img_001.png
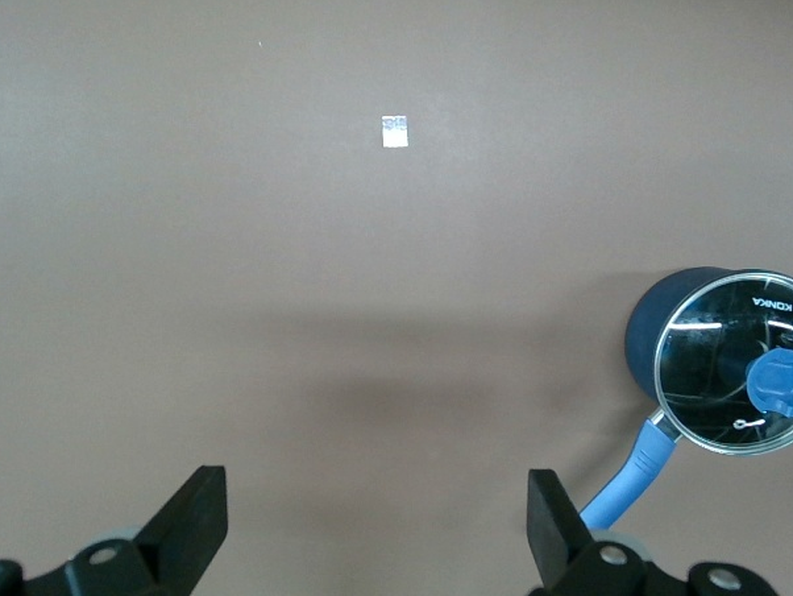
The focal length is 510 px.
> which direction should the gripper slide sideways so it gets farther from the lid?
left
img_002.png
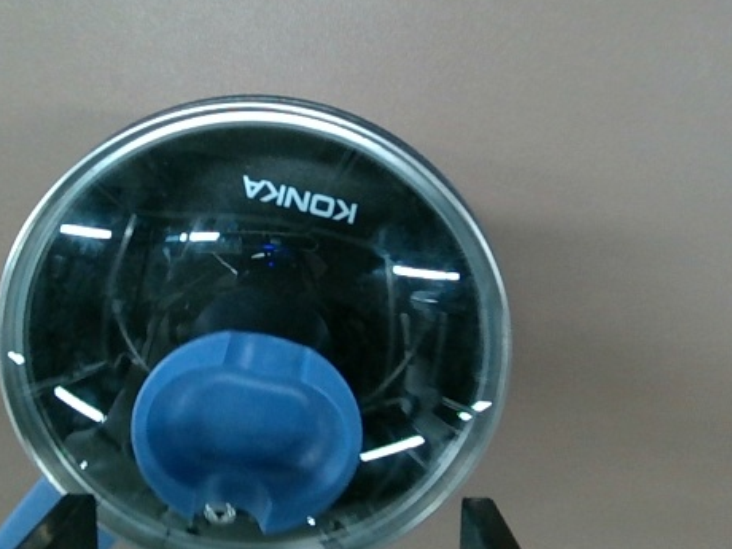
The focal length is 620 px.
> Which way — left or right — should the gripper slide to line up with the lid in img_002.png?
left
